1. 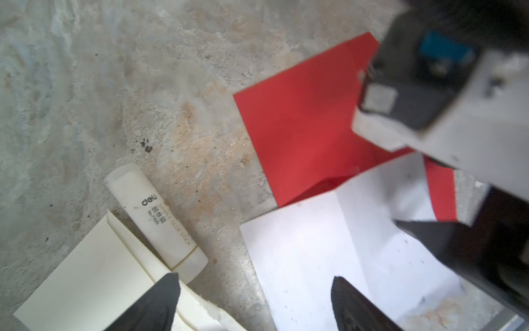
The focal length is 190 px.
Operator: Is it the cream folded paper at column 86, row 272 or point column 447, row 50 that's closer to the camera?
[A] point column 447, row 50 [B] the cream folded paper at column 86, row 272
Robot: [A]
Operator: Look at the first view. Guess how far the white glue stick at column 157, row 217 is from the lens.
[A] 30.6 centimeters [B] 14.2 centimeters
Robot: [B]
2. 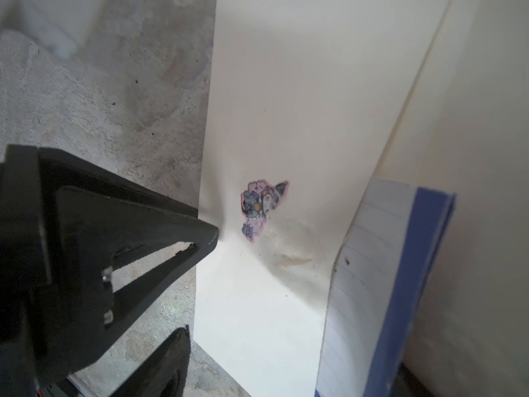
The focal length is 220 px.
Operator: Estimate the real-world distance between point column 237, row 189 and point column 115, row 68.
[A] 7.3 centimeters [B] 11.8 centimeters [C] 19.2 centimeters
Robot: [B]
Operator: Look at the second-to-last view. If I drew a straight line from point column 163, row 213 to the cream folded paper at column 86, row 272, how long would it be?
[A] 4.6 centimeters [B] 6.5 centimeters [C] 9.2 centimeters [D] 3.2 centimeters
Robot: [C]
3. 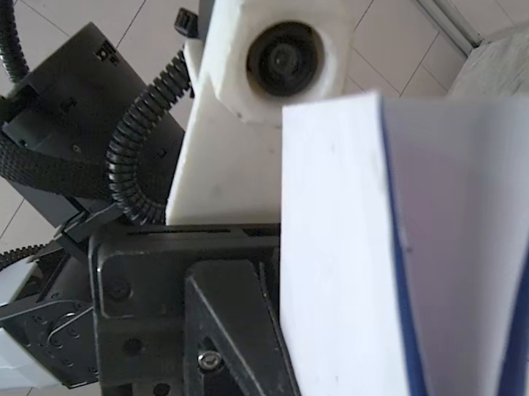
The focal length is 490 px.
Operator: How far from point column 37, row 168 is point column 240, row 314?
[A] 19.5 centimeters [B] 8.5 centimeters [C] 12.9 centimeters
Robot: [C]
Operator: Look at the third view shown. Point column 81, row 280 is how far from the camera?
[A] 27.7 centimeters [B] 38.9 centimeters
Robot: [A]
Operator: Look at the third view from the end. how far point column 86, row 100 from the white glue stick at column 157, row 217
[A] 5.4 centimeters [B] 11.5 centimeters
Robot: [B]
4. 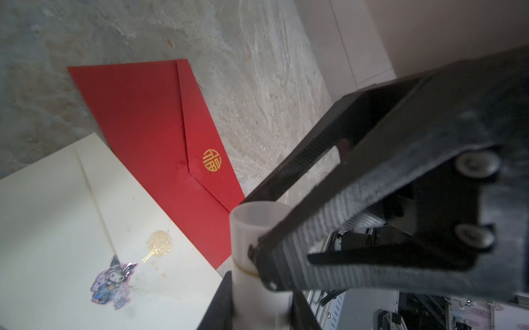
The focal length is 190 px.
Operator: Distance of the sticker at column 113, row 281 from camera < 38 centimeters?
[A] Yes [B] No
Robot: [A]
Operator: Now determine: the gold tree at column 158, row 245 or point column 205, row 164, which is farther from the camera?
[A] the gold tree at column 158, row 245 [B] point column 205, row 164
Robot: [B]
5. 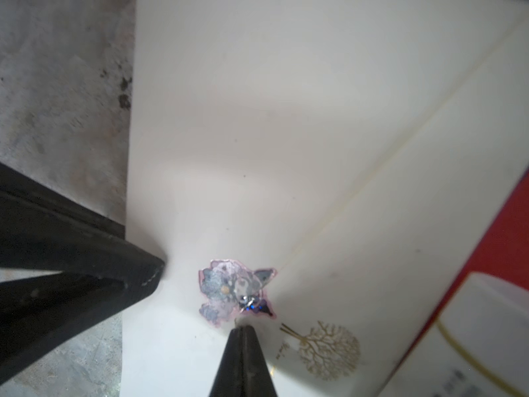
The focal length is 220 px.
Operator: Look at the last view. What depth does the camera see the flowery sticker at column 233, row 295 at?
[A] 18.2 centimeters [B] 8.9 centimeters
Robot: [B]
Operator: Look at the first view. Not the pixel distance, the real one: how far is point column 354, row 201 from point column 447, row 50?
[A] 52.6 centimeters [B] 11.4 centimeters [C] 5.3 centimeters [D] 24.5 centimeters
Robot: [B]
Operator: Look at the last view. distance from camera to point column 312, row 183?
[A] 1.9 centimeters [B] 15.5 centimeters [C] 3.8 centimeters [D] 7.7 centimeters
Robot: [D]
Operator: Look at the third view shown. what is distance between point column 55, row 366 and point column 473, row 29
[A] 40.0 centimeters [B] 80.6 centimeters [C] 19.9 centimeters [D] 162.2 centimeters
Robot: [B]
